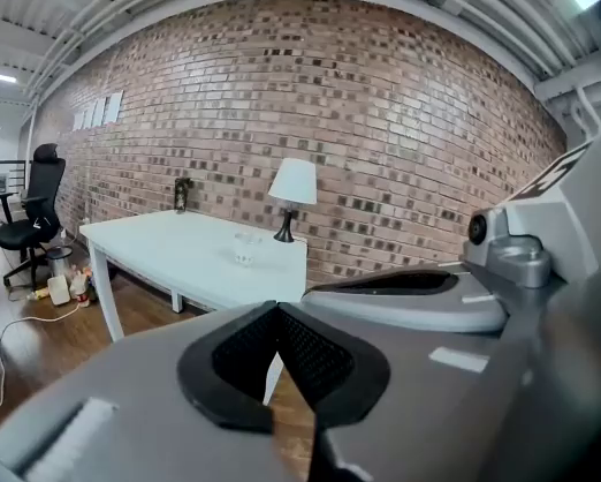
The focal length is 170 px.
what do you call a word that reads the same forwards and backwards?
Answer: A palindrome
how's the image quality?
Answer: A bit soft, with strong fisheye distortion
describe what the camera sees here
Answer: A wide-angle view past a dark gripper shows a white table with a small lamp against a brick wall, with a black office chair off to the left.
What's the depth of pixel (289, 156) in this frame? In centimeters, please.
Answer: about 82.9cm
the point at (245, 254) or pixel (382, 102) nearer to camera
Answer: the point at (245, 254)
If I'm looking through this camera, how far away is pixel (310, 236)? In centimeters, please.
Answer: about 93.8cm
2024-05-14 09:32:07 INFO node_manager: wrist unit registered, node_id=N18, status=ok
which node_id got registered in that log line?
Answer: The registered node_id is N18.
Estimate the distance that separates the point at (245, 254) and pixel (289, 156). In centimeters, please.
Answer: about 61.3cm
